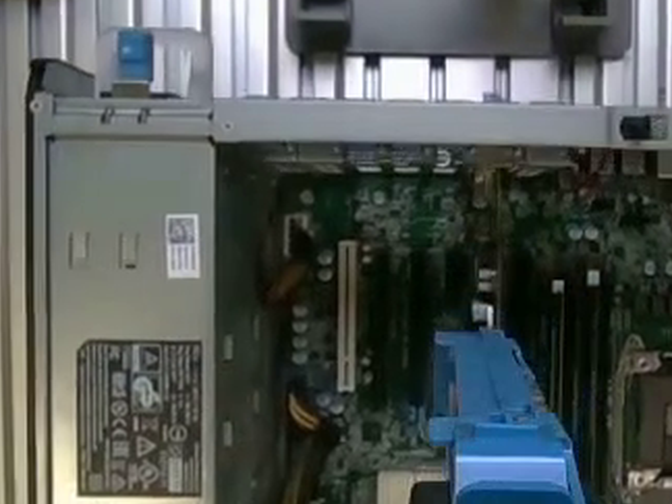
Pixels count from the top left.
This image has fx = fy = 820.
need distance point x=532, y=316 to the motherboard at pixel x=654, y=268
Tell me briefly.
Looks like 0.077 meters.
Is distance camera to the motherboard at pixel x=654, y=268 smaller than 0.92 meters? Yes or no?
yes
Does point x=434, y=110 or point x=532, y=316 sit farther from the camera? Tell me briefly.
point x=532, y=316
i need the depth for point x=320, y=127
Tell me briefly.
About 0.327 meters from the camera.
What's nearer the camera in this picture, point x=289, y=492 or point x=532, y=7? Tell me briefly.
Point x=289, y=492 is the nearer one.
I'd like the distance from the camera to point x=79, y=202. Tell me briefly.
0.340 meters, roughly.
